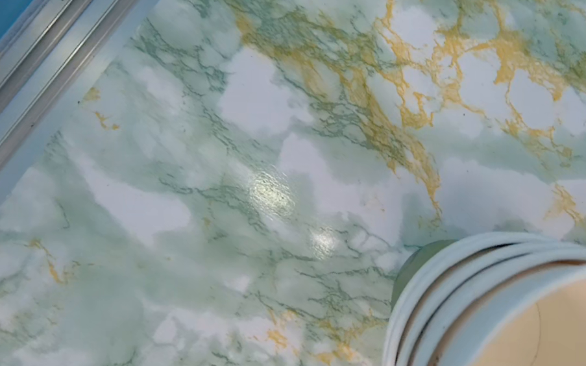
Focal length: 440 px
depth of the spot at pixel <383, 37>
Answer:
26.2 centimetres.
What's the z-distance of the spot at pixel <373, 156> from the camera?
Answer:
26.0 centimetres.
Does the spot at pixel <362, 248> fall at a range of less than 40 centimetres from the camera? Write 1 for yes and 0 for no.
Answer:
1
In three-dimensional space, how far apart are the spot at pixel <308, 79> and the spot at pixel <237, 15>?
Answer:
5.2 centimetres.
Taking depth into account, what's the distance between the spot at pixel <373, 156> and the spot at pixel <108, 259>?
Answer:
15.7 centimetres.
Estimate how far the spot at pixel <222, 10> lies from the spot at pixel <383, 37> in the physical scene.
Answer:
9.3 centimetres.
